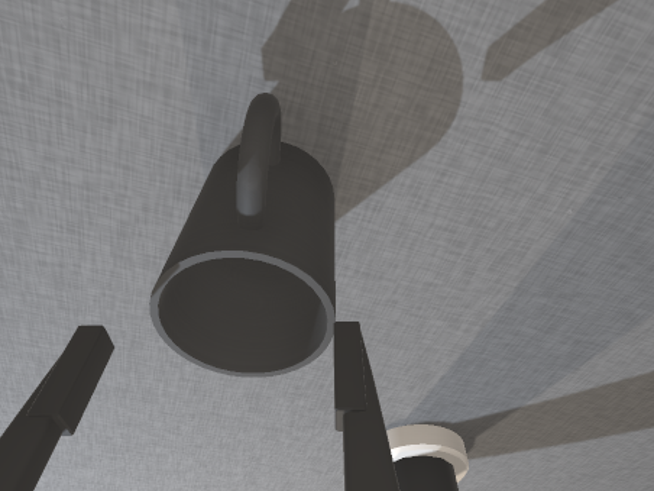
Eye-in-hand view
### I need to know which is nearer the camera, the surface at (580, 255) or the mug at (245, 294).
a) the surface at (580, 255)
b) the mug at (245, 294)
b

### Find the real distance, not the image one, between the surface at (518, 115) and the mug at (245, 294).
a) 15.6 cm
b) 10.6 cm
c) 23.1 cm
a

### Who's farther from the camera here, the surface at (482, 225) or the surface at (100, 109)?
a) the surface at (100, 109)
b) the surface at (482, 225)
b

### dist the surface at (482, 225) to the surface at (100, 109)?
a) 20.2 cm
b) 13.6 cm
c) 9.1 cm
a

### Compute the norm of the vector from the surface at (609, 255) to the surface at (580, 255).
1.7 cm

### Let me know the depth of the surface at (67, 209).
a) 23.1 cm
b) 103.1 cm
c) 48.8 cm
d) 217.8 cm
a

